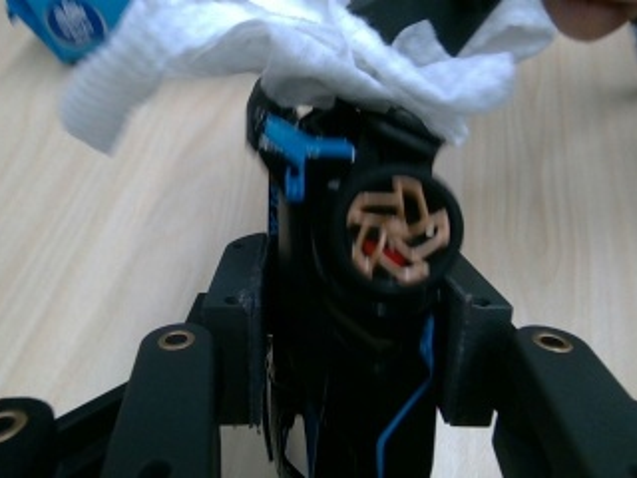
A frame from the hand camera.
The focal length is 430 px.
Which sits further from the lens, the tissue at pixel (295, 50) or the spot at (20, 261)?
spot at (20, 261)

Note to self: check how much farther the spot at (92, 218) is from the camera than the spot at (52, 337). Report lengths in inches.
1.3

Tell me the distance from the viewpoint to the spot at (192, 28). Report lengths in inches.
3.3

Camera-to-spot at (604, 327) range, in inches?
7.3

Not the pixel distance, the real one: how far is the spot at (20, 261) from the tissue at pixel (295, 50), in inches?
7.8

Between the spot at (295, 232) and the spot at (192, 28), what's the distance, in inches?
1.8

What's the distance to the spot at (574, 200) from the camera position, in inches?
8.6

